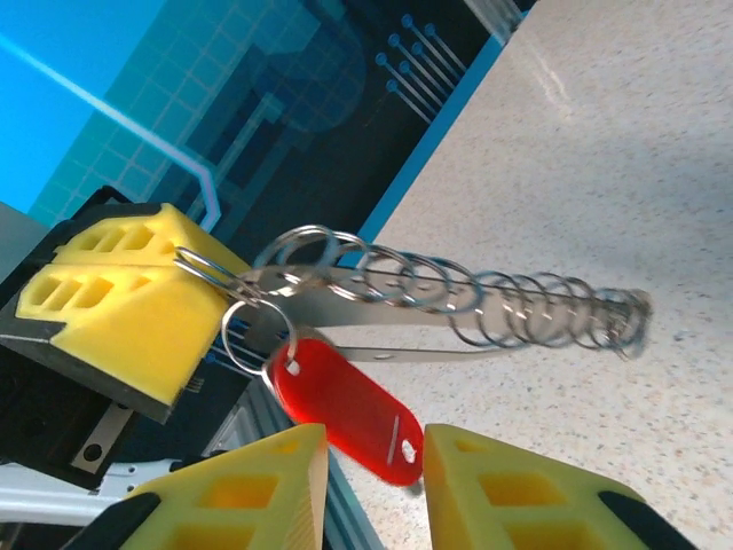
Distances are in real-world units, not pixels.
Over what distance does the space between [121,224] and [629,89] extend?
1.652 ft

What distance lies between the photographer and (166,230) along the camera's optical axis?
12.5 cm

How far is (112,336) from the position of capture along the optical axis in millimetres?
111

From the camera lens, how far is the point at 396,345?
0.532 m

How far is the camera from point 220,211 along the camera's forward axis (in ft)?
2.234

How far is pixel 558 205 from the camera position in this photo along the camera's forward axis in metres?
0.451

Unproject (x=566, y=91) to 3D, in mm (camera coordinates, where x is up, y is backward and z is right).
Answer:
(226, -533, 237)

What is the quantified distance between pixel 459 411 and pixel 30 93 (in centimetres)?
62.9

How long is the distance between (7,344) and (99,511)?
0.337 metres

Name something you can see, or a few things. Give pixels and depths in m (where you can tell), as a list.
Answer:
- speckled beige counter (597, 150): 0.449 m
- thin grey oval metal keyring (391, 352)

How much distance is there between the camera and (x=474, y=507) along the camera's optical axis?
60 millimetres

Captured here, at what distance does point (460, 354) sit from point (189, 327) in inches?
14.22

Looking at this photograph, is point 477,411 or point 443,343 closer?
point 477,411

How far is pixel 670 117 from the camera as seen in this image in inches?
15.83

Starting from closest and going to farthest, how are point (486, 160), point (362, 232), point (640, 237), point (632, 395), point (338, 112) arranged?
point (632, 395)
point (640, 237)
point (486, 160)
point (338, 112)
point (362, 232)

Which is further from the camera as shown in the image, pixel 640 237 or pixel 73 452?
pixel 640 237

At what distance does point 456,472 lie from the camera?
0.069m

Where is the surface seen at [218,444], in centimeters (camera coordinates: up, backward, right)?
(-27.8, -75.5, -25.4)
